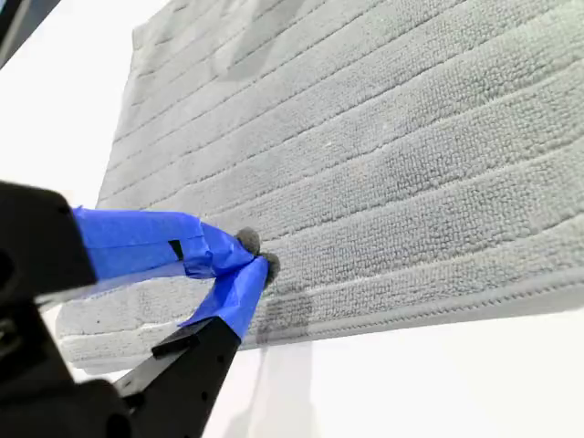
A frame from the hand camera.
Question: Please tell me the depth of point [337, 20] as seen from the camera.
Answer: Point [337, 20] has a depth from the camera of 8.4 inches.

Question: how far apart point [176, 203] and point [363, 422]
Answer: Going straight from point [176, 203] to point [363, 422] covers 6.2 inches.

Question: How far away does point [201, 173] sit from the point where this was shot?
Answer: Relative to the camera, point [201, 173] sits at a depth of 9.3 inches.

